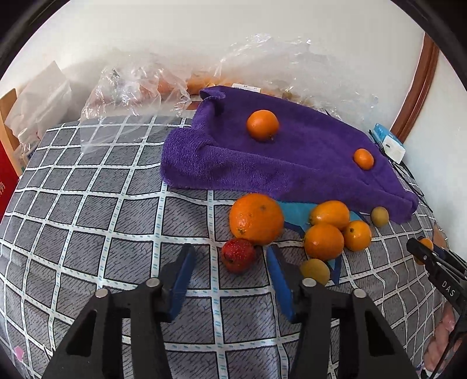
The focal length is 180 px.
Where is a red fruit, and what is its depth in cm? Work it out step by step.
Pixel: (238, 255)
Edge pixels: (223, 264), (253, 245)
Size in pixels = √((253 - 223)² + (264 - 245)²) = 36 px
Actual size ≈ 2.4 cm
Distance = focal length × actual size / size in pixels = 180 × 2.4 / 36 = 12.0 cm
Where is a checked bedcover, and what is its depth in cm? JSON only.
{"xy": [88, 219], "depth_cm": 11.9}
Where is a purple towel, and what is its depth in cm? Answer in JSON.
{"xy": [292, 163], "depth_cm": 15.0}
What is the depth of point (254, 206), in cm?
12.4
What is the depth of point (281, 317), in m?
0.102
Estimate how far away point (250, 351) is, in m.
0.085
